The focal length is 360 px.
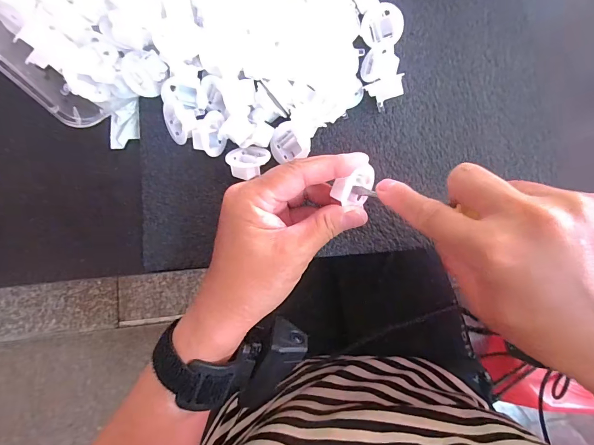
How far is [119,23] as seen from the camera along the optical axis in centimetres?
25.5

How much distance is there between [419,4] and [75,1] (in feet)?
0.907

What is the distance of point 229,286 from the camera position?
8.51 inches

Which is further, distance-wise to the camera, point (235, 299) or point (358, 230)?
point (358, 230)

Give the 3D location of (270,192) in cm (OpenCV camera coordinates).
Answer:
(-1.5, -1.8, 21.3)

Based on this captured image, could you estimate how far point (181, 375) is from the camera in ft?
0.720

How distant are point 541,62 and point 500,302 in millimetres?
478

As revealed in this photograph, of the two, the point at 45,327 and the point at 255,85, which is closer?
the point at 255,85

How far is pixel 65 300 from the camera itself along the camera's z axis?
981mm

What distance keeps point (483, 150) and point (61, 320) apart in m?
1.089

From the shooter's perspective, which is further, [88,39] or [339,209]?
[88,39]

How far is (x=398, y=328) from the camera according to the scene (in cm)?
43.5

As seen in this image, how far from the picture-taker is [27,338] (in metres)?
0.959

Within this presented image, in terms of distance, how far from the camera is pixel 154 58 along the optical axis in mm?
263

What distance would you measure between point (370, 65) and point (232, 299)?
0.217 meters

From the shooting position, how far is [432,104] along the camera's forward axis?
29.7 cm

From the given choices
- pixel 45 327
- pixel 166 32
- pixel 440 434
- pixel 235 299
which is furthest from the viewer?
pixel 45 327

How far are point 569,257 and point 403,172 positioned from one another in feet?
0.474

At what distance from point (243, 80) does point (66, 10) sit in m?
0.128

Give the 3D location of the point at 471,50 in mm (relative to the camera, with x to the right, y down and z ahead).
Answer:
(151, -149, 307)

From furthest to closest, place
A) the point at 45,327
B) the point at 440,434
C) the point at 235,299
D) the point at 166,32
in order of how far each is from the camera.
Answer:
1. the point at 45,327
2. the point at 440,434
3. the point at 166,32
4. the point at 235,299

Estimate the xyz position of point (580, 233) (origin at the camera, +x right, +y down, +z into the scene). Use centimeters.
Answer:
(12.8, 0.5, 15.9)

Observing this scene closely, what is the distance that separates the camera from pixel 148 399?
0.727 feet
